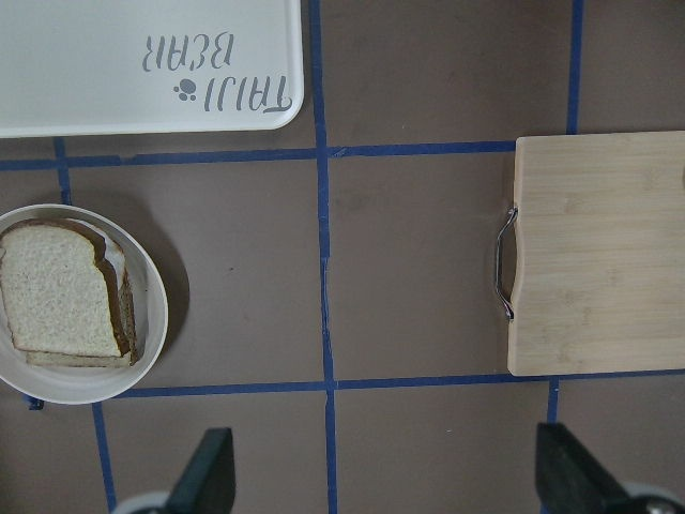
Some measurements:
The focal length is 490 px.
What's the distance to pixel (x=148, y=434) from the camera position?
A. 106 cm B. 13 cm C. 26 cm D. 53 cm

D

What's the distance to pixel (x=395, y=237) from the camera position?
A. 31 cm B. 77 cm C. 122 cm D. 49 cm

D

What's the distance to pixel (x=589, y=496) from the camera position?
A. 11 cm B. 7 cm

A

What's the distance to pixel (x=520, y=440) from the camera position?
A. 508 cm B. 114 cm C. 54 cm D. 240 cm

C

What's the distance to pixel (x=213, y=110) from the camera position?
A. 46 cm B. 23 cm

A

What's the distance to pixel (x=355, y=177) from the camera position?
A. 48 cm B. 29 cm

A

Camera-to-pixel (x=71, y=245) range?
A. 43 cm B. 22 cm

A

How far apart are pixel (x=395, y=237) and pixel (x=589, y=496) in real space, point to point?
A. 55 cm B. 27 cm C. 38 cm

C

